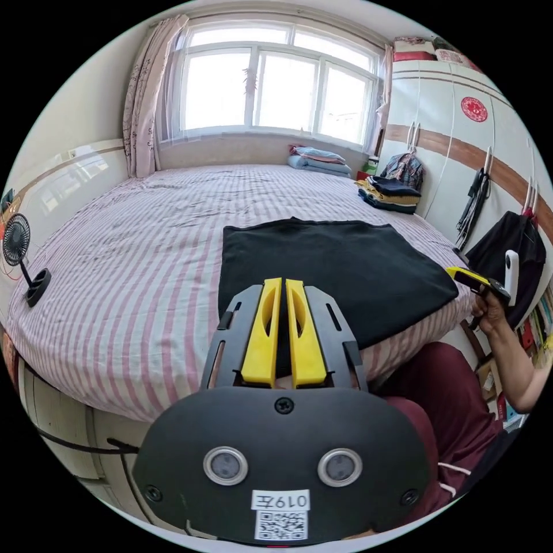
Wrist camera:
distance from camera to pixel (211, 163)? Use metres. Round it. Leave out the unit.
1.5
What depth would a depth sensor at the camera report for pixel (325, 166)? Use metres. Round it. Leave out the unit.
1.4
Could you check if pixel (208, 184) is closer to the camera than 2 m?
Yes.
